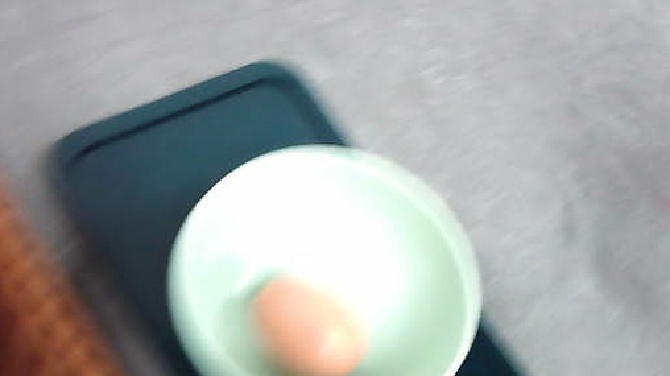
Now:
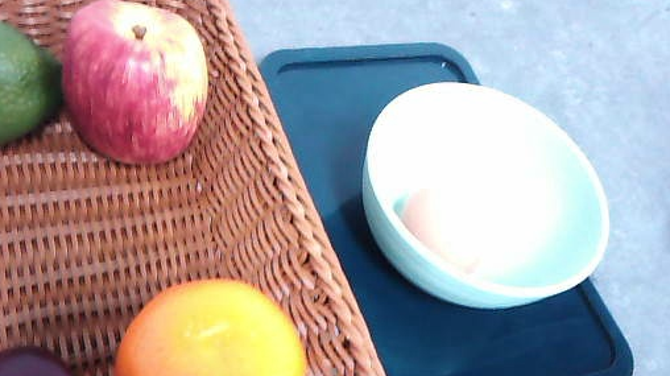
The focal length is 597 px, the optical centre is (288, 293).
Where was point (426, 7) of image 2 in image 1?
[244, 8]
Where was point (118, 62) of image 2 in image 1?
out of view
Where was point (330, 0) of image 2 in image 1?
[124, 38]
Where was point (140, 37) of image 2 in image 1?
out of view
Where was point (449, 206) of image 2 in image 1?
[307, 278]
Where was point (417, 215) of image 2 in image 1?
[271, 303]
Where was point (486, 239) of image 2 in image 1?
[354, 309]
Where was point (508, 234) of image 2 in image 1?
[377, 298]
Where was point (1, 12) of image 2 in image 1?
out of view
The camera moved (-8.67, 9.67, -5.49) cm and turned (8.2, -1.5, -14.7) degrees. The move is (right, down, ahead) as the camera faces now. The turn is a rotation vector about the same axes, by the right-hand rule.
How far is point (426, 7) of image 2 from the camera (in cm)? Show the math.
In image 1: (244, 8)
Lens distortion: small
With the camera's turn undone = (244, 8) rotated by (-8.2, 1.5, 14.7) degrees = (321, 106)
Shift in x = 321 − 426 = -105 px
Pixels from centre = 321 − 288 = 33 px
Depth = (focal length × move right − pixels from centre × move ahead) / shift = (597 × (-8.67) − 33 × (-5.49)) / (-105) = (-5175.99 − (-181.17)) / (-105) = -4994.82 / (-105) = 47.6 cm
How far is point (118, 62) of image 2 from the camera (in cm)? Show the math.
In image 1: out of view, so can't triangulate
Depth ≈ 27.0 cm
